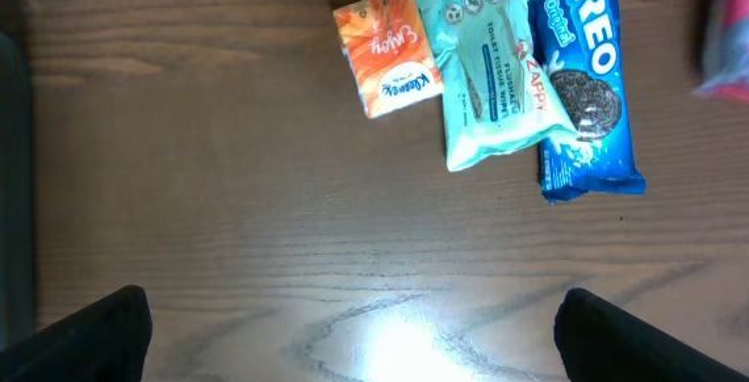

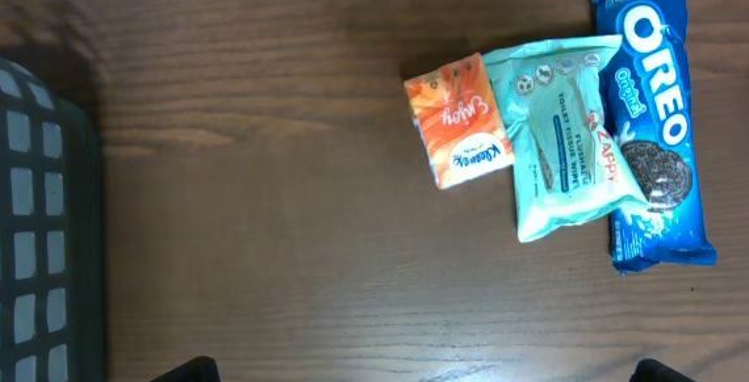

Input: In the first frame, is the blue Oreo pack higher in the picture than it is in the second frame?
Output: Yes.
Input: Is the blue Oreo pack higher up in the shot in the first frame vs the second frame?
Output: Yes.
